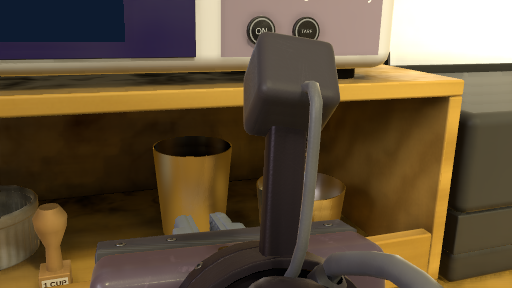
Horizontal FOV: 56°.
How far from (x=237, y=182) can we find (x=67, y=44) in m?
0.371

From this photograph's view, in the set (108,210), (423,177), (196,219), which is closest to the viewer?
(423,177)

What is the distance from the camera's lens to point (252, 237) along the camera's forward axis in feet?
0.667

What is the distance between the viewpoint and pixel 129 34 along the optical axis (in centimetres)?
26.6

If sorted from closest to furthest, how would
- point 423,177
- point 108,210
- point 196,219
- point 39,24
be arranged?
point 39,24, point 423,177, point 196,219, point 108,210

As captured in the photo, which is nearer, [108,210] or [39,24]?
[39,24]

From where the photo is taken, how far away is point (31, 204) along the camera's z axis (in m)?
0.409

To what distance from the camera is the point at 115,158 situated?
54.9 centimetres

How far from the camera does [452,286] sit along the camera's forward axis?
0.406 meters

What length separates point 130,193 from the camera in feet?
1.843

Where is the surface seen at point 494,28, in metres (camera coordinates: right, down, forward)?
(0.336, -0.163, 0.678)

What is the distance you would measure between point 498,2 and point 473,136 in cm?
39.8

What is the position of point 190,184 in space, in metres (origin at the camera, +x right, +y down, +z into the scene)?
(-0.058, 0.036, 0.427)

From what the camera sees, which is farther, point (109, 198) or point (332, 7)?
point (109, 198)

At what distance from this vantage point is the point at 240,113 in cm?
58.6

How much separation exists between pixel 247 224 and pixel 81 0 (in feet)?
0.964

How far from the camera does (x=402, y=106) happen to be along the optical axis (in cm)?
40.2

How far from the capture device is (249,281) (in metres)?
0.146

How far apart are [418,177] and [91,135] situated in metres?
0.348

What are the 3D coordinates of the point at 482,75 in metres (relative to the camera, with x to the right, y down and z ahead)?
(0.289, -0.087, 0.612)

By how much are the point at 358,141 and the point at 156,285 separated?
13.34 inches

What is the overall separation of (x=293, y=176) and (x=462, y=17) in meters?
0.609

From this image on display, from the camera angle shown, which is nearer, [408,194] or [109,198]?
[408,194]
